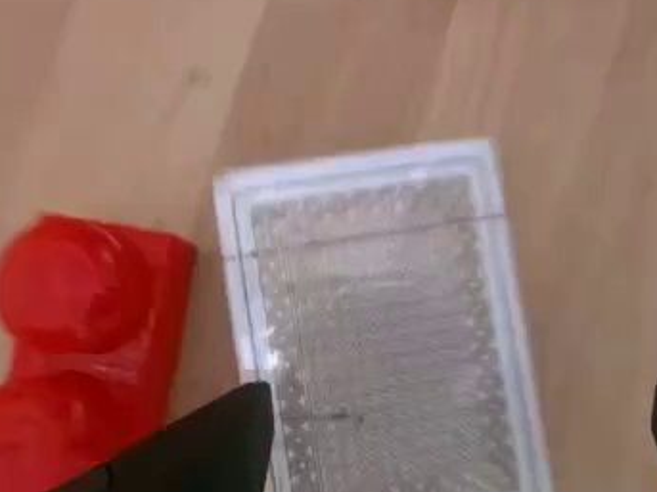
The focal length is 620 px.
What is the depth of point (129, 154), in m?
0.150
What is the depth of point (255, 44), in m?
0.155
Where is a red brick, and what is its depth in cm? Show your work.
Location: (73, 355)
Edges: (10, 357), (171, 389)
Size in the image = sqrt((171 - 10)**2 + (389 - 357)**2) = 164 px
Actual size ~ 3.2 cm
Depth = focal length * actual size / size in the image = 620 * 3.2 / 164 = 12.1 cm
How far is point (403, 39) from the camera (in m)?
0.158
